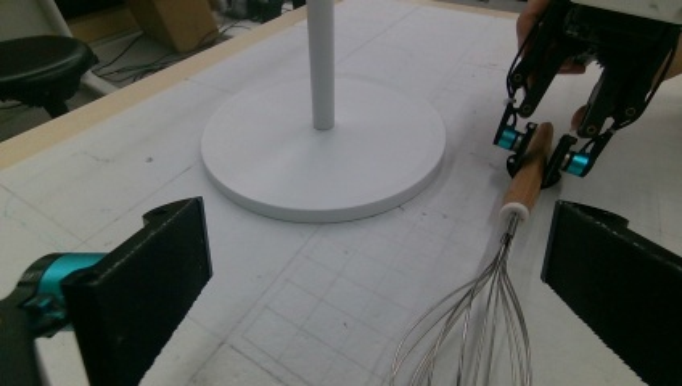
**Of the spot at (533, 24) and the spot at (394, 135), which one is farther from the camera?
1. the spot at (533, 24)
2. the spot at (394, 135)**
2

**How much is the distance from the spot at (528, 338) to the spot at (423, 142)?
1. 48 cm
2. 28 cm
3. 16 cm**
3

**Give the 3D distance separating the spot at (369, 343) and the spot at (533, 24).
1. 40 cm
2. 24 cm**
2

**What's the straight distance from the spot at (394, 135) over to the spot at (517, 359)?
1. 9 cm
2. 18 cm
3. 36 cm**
2

